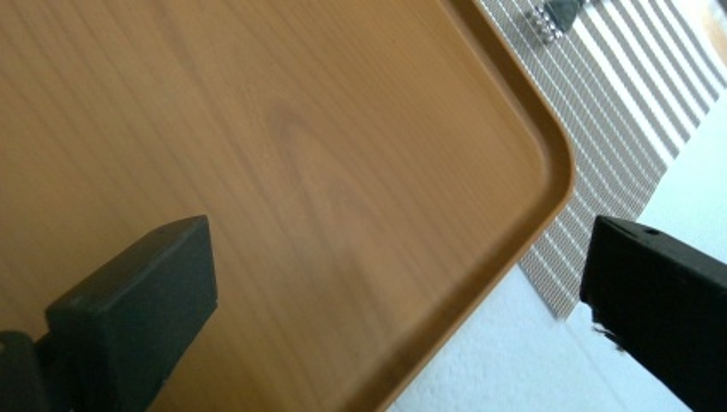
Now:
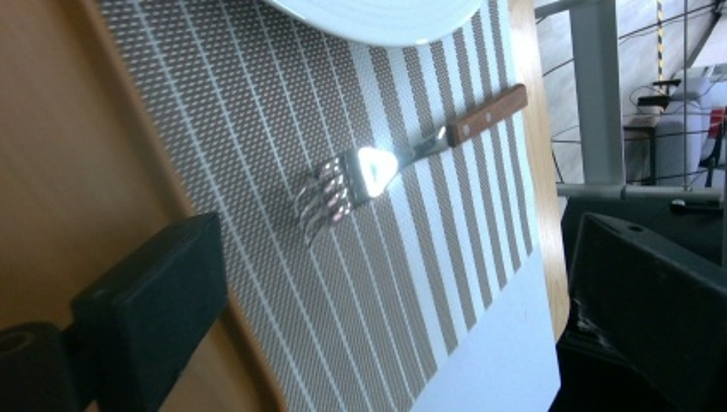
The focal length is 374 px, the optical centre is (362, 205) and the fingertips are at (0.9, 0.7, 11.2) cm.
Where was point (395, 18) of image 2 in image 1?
out of view
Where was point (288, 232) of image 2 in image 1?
[522, 48]
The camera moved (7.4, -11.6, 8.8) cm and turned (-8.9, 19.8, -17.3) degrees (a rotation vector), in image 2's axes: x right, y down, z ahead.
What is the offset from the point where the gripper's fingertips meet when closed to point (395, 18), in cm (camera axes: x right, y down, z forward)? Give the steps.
In image 1: out of view, so can't triangulate
Depth ≈ 12.5 cm
Right of the camera = (x - centre x) · depth / focal length = (395 - 362) · 12.5 / 374 = 1.1 cm
Down from the camera = (y - centre y) · depth / focal length = (18 - 205) · 12.5 / 374 = -6.2 cm
From the fingertips = (right, down, depth) - fingertips = (1.1, -6.2, 12.5) - (0.9, 0.7, 11.2) = (0.2, -6.9, 1.3) cm
If I closed now, would that point be between the fingertips? no
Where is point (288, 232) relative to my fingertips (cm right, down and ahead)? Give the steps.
In image 1: (522, 48)
Lens distortion: small
Corrected for the turn = (522, 48) rotated by (8.9, -19.8, 17.3) degrees = (437, 31)
Parallax in y = 31 - 232 = -201 px
Pixels from centre = 31 - 205 = -174 px
Depth = (focal length · move down - pixels from centre · move ahead) / parallax = (374 · (-11.6) - (-174) · 8.8) / (-201) = (-4338.4 - (-1531.2)) / (-201) = -2807.2 / (-201) = 14.0 cm
Right of the camera = (x - centre x) · depth / focal length = (288 - 362) · 14.0 / 374 = -2.8 cm
Down from the camera = (y - centre y) · depth / focal length = (232 - 205) · 14.0 / 374 = 1.0 cm
From the fingertips = (right, down, depth) - fingertips = (-2.8, 1.0, 14.0) - (0.9, 0.7, 11.2) = (-3.7, 0.3, 2.8) cm
If I closed now, would that point be between the fingertips? no
